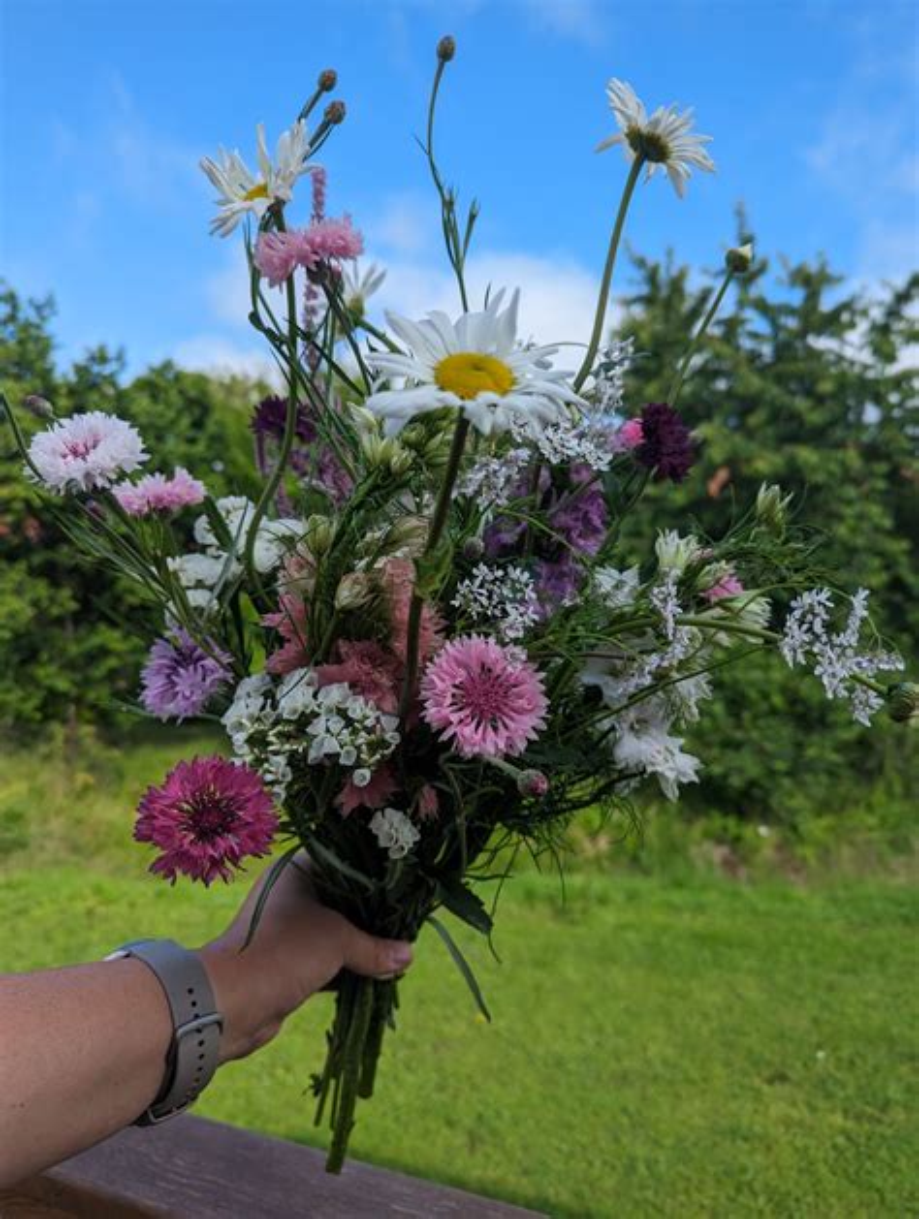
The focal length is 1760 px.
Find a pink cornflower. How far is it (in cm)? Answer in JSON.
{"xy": [206, 818], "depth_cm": 60.4}
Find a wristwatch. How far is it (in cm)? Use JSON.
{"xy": [185, 1024], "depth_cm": 60.3}
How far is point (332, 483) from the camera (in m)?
0.683
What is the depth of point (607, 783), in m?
0.674
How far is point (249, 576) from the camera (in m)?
0.661
